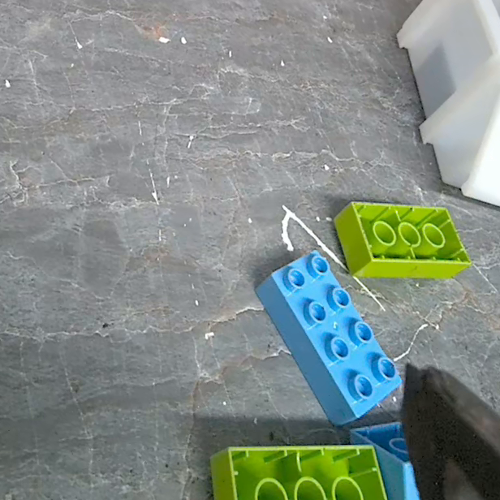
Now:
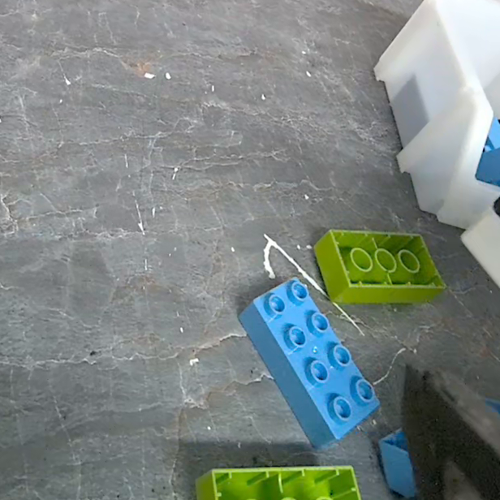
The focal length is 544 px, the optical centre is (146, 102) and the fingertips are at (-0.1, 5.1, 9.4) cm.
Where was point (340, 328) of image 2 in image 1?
[361, 303]
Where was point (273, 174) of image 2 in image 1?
[292, 144]
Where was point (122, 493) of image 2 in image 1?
[135, 467]
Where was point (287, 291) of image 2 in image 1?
[307, 265]
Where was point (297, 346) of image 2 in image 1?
[317, 322]
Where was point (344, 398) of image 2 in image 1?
[365, 376]
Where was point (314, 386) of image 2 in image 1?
[334, 363]
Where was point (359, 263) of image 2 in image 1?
[382, 237]
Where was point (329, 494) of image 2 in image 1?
[348, 474]
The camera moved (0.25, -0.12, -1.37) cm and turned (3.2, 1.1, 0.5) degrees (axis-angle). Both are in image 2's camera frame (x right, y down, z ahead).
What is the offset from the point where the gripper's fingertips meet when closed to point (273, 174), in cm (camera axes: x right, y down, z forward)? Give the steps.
Same point in image 1: (292, 144)
Lens distortion: small
With the camera's turn undone = (292, 144) rotated by (-3.2, -1.1, -0.5) degrees = (282, 173)
Parallax in x = 282 - 273 = 9 px, too small to triangulate
Estimated depth ≈ 35.1 cm
Right of the camera ≈ 8.1 cm
Down from the camera ≈ 4.4 cm
Offset = (right, down, depth) - fingertips = (8.1, 4.4, 35.1) - (-0.1, 5.1, 9.4) = (8.2, -0.7, 25.7) cm
Between the fingers? no
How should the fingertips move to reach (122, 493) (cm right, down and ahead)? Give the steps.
Same point in image 1: (135, 467)
Lens distortion: small, but non-square pixels can throw off triangulation
Estimated depth ≈ 21.6 cm
Right of the camera ≈ -1.0 cm
Down from the camera ≈ 14.5 cm
Offset = (right, down, depth) - fingertips = (-1.0, 14.5, 21.6) - (-0.1, 5.1, 9.4) = (-0.9, 9.4, 12.2) cm
Between the fingers? no
